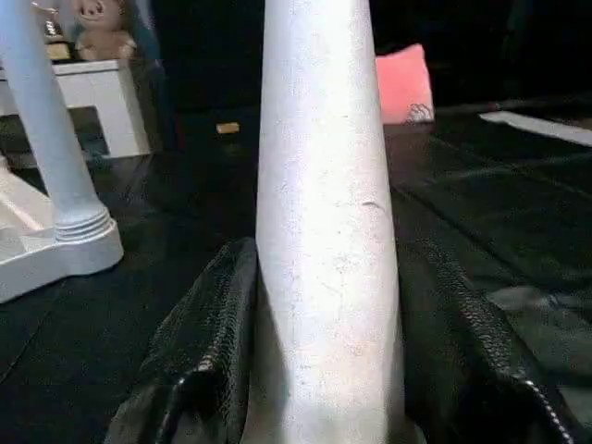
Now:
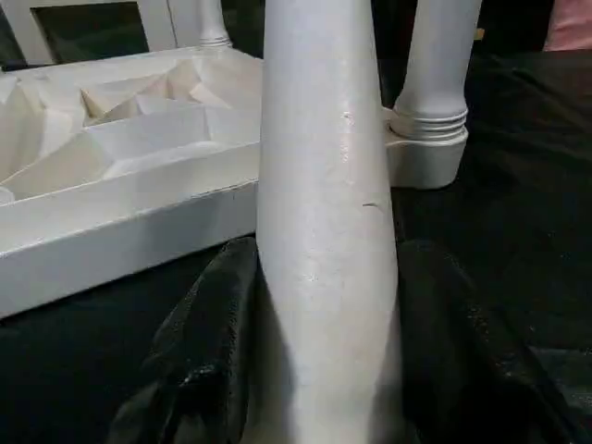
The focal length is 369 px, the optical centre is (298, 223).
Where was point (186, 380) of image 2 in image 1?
on the gripper
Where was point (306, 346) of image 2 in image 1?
moved
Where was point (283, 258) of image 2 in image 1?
moved
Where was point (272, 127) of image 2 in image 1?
moved
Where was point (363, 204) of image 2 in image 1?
moved
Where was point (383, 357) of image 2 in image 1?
moved
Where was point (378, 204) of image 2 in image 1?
moved
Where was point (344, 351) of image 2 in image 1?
moved
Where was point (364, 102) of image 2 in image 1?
moved
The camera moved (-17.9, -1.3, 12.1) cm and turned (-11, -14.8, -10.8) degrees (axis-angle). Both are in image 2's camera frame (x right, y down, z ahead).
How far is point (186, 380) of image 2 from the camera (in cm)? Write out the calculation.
In image 1: it moves with the camera, so can't triangulate
Depth by eye ≈ 5.6 cm
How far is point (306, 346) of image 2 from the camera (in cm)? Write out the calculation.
In image 1: it moved, so can't triangulate
Depth by eye ≈ 8.5 cm
